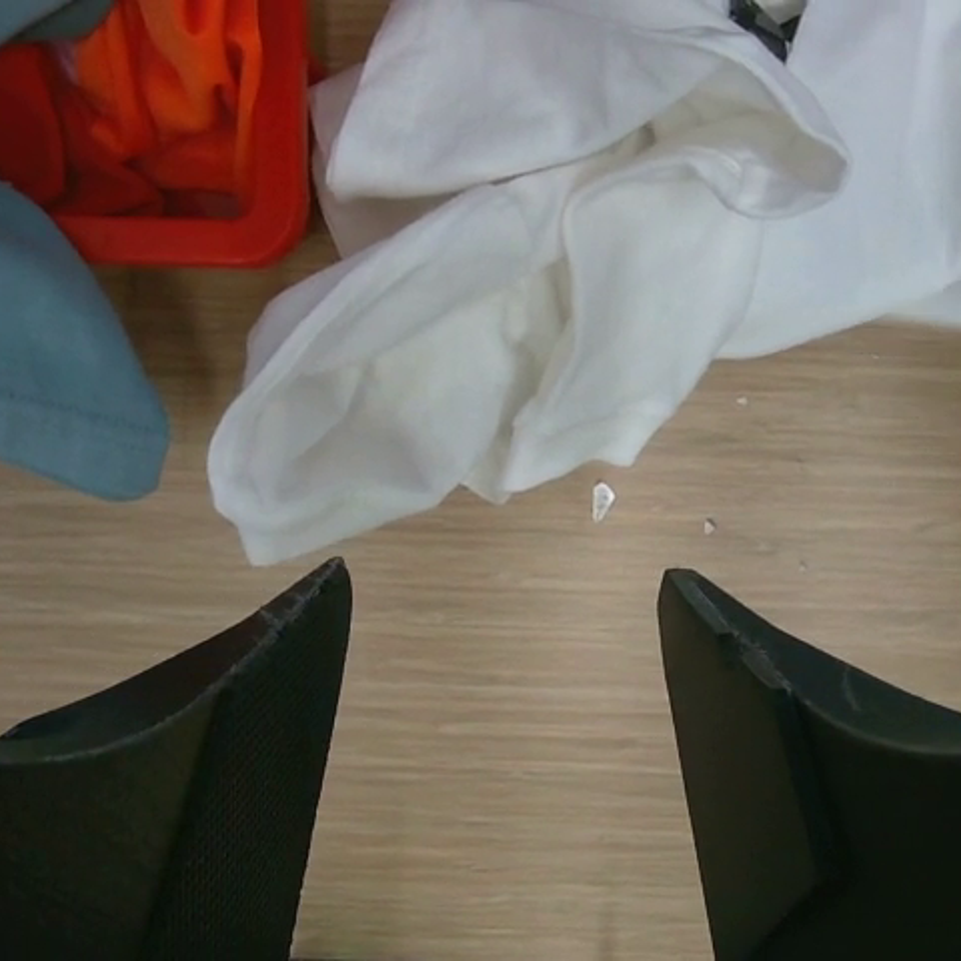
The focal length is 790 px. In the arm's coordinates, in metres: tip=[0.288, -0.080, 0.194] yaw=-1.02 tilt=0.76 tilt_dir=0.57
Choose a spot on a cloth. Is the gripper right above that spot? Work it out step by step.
Cloth: at (13, 365)
Spot straight below the gripper: (519, 494)
Gap right in the picture ~ -0.143 m
Gap up in the picture ~ 0.044 m
Picture right, in the arm's axes = (cos(yaw), sin(yaw)) = (cos(-1.02), sin(-1.02)) = (0.523, -0.852)
Picture up, in the arm's axes = (-sin(yaw), cos(yaw)) = (0.852, 0.523)
Move = gap right * picture right + gap up * picture up = -0.143 * (0.523, -0.852) + 0.044 * (0.852, 0.523) = (-0.037, 0.145) m
New position = tip + move = (0.288, -0.080) + (-0.037, 0.145) = (0.251, 0.065) m
Length of the move = sqrt((-0.037)**2 + 0.145**2) = 0.150 m
Lined up (within 0.02 m)? 0.150 >= 0.02, so no
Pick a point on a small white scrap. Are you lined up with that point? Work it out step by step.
Small white scrap: at (603, 495)
Spot straight below the gripper: (519, 494)
Gap right in the picture ~ 0.034 m
Gap up in the picture ~ -0.006 m
Picture right, in the arm's axes = (cos(yaw), sin(yaw)) = (cos(-1.02), sin(-1.02)) = (0.523, -0.852)
Picture up, in the arm's axes = (-sin(yaw), cos(yaw)) = (0.852, 0.523)
Move = gap right * picture right + gap up * picture up = 0.034 * (0.523, -0.852) + (-0.006) * (0.852, 0.523) = (0.013, -0.032) m
New position = tip + move = (0.288, -0.080) + (0.013, -0.032) = (0.301, -0.112) m
Length of the move = sqrt(0.013**2 + (-0.032)**2) = 0.035 m
Lined up (within 0.02 m)? 0.035 >= 0.02, so no
